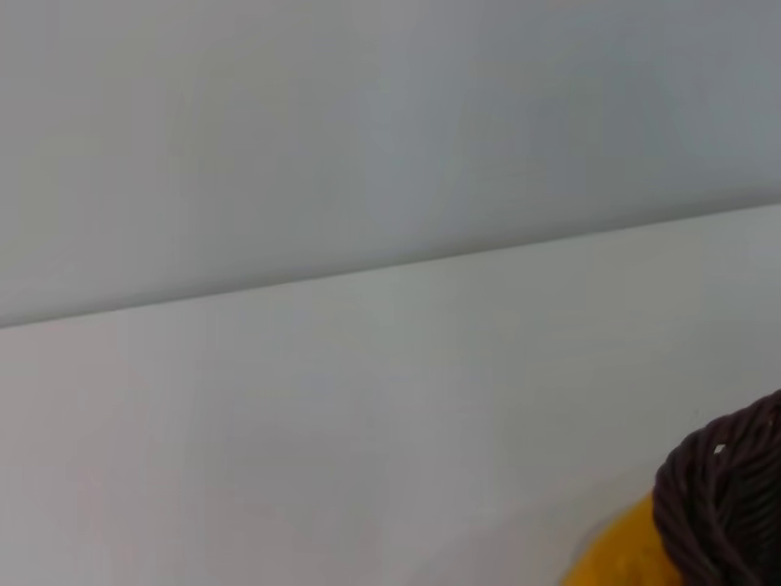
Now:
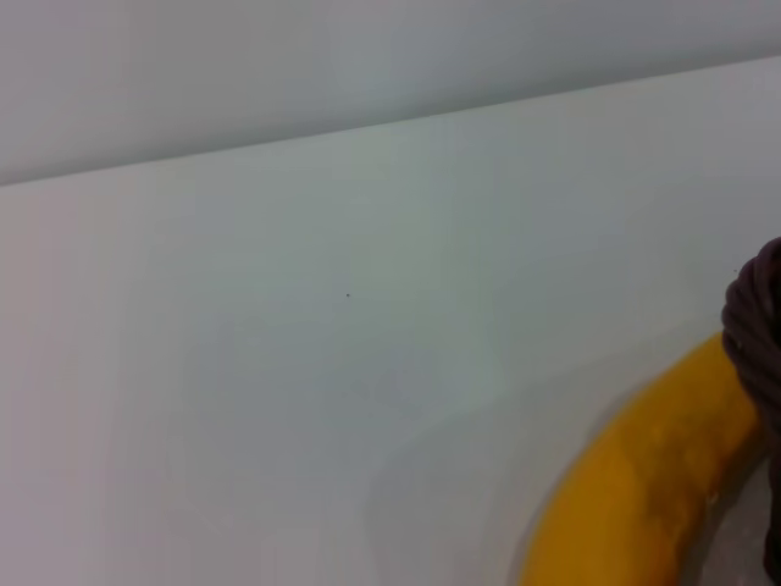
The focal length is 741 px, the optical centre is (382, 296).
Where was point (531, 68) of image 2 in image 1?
[541, 212]
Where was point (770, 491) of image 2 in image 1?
out of view
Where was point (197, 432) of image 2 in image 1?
[267, 539]
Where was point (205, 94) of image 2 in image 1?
[267, 236]
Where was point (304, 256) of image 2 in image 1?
[351, 382]
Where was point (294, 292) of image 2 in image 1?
[344, 414]
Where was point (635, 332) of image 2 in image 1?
[629, 458]
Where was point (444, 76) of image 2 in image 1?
[467, 219]
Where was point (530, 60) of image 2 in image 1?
[540, 205]
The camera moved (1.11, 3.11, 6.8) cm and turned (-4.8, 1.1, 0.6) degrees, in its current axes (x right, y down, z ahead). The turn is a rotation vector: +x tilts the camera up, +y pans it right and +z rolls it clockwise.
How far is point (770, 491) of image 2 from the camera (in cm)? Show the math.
Match in image 1: out of view, so can't triangulate
Estimated depth ≈ 23.5 cm
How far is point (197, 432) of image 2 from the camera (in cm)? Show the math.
Match in image 1: (267, 539)
Lens distortion: small
With the camera's turn undone = (267, 539) rotated by (4.8, -1.1, -0.6) degrees = (257, 474)
Shift in x = 257 - 197 = 60 px
Pixels from centre = 257 - 382 = -125 px
Depth = (focal length · move right - pixels from centre · move ahead) / shift = (741 · 1.11 - (-125) · 6.8) / 60 = (822.51 - (-850)) / 60 = 1672.51 / 60 = 27.9 cm
